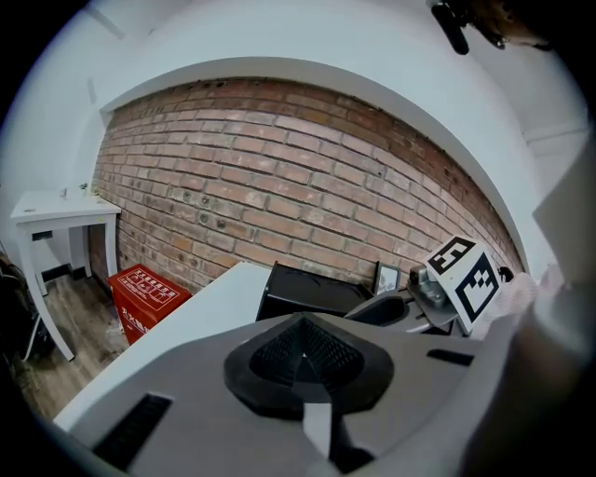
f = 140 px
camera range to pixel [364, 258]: 47cm
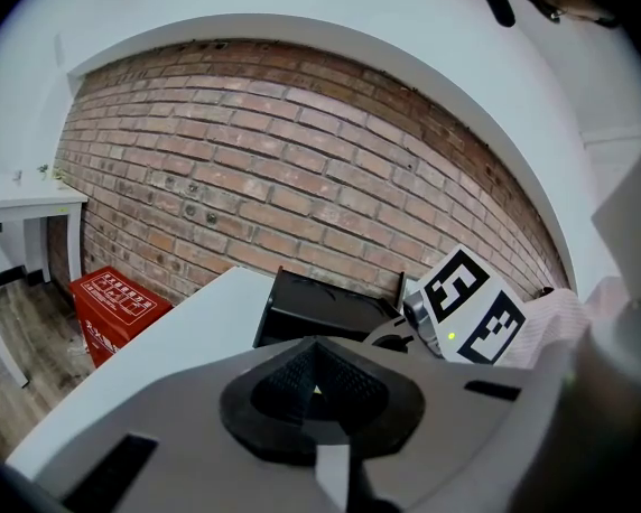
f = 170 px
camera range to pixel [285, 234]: 44cm
